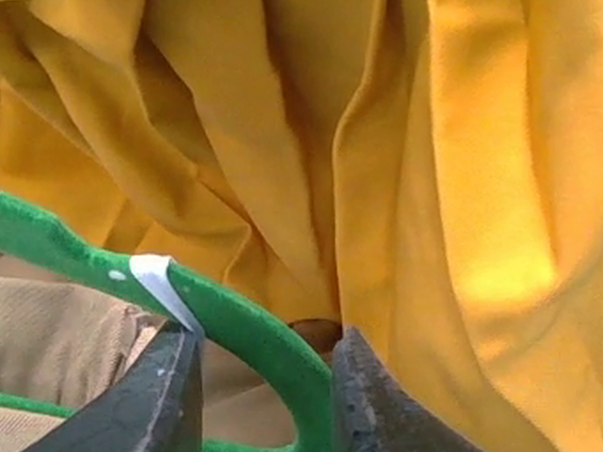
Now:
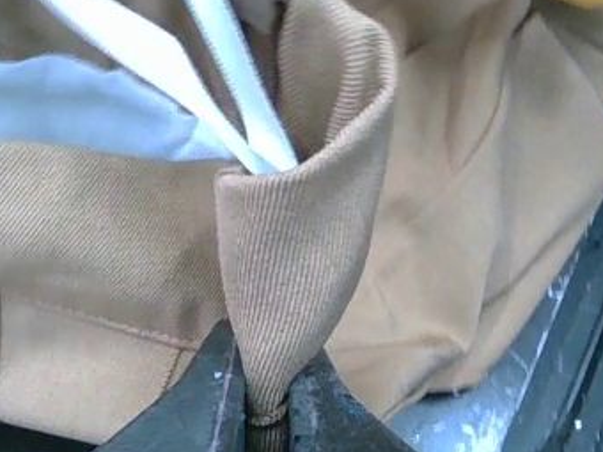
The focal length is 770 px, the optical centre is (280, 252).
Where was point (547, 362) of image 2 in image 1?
out of view
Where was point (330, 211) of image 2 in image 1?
moved
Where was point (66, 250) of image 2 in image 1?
out of view
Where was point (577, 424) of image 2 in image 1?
out of view
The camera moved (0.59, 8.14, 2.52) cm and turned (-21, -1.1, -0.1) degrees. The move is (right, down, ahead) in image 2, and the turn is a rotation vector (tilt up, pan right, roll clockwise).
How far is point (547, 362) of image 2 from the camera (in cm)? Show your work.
In image 1: out of view, so can't triangulate
Estimated depth ≈ 28.7 cm
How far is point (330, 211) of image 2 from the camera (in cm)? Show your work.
In image 1: it moved, so can't triangulate
Estimated depth ≈ 11.3 cm
